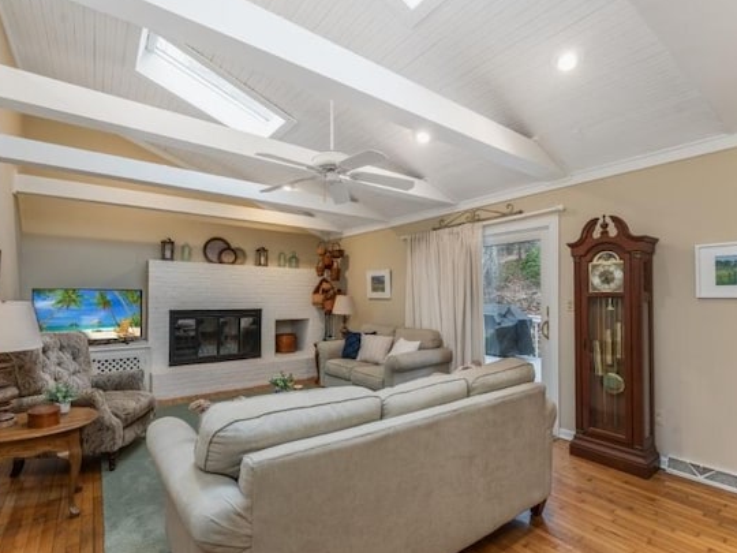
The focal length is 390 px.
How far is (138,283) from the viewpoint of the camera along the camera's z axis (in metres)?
5.31

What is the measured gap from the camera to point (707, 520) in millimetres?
2383

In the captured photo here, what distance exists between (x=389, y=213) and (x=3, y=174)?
4.36 metres

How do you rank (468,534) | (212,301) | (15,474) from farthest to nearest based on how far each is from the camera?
1. (212,301)
2. (15,474)
3. (468,534)

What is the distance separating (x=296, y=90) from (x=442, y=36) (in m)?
1.50

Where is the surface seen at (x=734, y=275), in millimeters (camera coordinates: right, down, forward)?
(2540, -9, 2811)

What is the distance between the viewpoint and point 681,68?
7.97 ft

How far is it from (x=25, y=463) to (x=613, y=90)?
516 centimetres

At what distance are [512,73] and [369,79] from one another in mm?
1216

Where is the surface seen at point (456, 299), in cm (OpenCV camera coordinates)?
(104, 28, 468)

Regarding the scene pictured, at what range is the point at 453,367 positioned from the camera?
477 cm

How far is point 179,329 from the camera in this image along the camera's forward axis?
5.33 metres

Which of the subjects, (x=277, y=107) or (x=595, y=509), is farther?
(x=277, y=107)

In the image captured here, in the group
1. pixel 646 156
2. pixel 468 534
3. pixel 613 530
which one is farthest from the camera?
pixel 646 156

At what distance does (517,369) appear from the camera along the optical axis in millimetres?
2364

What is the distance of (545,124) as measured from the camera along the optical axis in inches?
126

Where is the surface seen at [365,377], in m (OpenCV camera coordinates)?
(-0.05, 1.18, 4.54)

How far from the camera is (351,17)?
270 centimetres

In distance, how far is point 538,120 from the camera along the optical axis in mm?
3167

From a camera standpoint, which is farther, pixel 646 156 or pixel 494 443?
pixel 646 156

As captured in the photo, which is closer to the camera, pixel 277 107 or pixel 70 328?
pixel 277 107

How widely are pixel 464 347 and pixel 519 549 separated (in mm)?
2638

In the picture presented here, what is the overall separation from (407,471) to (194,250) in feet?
17.0
